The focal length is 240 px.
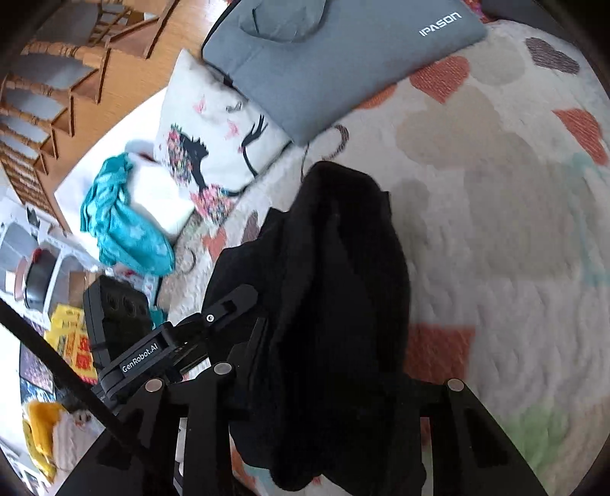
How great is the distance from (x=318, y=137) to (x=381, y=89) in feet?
0.427

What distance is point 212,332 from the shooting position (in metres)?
0.138

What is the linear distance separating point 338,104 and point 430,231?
0.815ft

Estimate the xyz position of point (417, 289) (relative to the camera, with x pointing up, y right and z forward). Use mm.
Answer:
(-19, 83, 153)

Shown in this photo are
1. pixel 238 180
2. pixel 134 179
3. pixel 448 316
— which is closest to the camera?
pixel 448 316

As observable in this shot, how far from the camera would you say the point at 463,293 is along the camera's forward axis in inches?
4.94

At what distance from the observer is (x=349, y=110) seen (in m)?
0.287

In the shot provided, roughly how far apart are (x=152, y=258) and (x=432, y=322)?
0.827m

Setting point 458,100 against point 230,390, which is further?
point 458,100

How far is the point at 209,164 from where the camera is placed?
1.440 feet

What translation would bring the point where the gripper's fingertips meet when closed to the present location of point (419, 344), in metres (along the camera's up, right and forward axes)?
(-0.018, 0.078, 0.008)

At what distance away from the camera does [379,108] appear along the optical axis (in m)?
0.242

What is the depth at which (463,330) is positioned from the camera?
0.117 meters

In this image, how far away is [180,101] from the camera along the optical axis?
0.371 metres

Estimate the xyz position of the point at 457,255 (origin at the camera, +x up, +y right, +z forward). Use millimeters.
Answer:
(5, 107, 135)

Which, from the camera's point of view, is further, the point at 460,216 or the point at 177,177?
the point at 177,177

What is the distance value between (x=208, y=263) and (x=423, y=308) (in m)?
0.538

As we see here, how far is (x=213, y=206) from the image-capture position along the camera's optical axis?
1.719 feet

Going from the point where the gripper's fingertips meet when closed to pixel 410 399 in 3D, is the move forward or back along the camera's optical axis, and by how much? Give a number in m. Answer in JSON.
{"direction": "back", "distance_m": 0.068}

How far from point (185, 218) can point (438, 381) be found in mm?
827

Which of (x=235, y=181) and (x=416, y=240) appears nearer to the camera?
(x=416, y=240)

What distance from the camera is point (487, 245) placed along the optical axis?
120 millimetres

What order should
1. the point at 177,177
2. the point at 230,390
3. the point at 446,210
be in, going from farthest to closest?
the point at 177,177, the point at 446,210, the point at 230,390

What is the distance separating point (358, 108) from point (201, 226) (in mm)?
599

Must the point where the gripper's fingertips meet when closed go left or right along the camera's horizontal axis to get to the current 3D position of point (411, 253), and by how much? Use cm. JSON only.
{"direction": "right", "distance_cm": 8.3}

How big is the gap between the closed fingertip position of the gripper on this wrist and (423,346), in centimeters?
8.3

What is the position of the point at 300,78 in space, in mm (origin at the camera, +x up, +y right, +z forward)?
(279, -1, 274)
